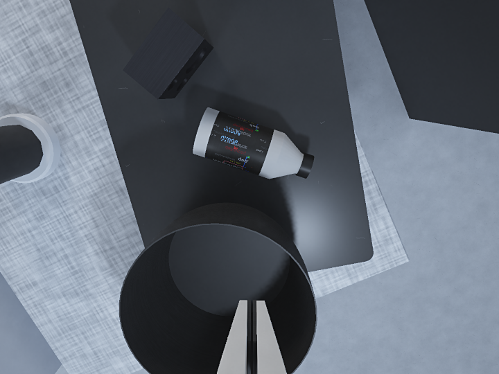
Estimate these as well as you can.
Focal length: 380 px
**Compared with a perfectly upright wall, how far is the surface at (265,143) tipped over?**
62 degrees

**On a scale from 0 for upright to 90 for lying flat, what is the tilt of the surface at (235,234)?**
90 degrees

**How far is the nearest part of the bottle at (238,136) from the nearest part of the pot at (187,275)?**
4.1 cm

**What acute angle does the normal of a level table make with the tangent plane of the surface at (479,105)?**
0 degrees

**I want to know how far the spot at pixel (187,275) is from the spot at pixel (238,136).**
22.2 cm

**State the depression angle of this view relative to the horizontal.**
76 degrees

